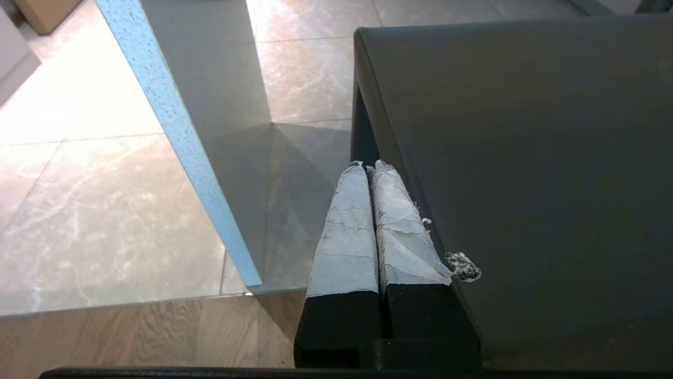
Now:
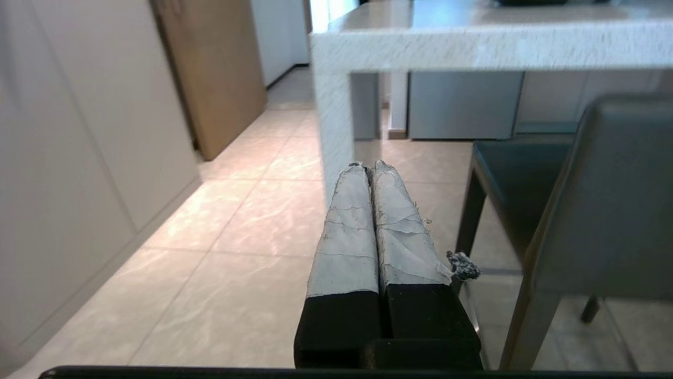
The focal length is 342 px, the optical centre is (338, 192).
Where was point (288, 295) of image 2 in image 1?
[170, 172]
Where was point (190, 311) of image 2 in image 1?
[53, 207]
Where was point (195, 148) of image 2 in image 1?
[20, 21]
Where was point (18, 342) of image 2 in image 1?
out of view
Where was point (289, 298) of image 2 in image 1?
[172, 175]
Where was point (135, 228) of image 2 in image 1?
out of view
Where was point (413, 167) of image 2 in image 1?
[304, 23]
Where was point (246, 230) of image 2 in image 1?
[112, 111]
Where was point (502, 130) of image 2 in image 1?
out of view
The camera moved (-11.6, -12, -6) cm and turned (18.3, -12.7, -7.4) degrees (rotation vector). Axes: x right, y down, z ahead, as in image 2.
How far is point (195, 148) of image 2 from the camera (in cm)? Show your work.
Match in image 1: (20, 21)
Lens distortion: small
With the camera's turn undone = (20, 21) rotated by (-18.3, 12.7, 7.4) degrees = (173, 131)
Shift in x = 173 − 195 = -22 px
Pixels from centre = 173 − 338 = -165 px
Depth = (focal length × move right − pixels from centre × move ahead) ÷ shift = (342 × (-11.6) − (-165) × (-6)) ÷ (-22) = (-3967.2 − 990) ÷ (-22) = -4957.2 ÷ (-22) = 225.3 cm
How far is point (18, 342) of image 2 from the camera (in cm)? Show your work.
Match in image 1: out of view, so can't triangulate
Estimated depth ≈ 100.3 cm
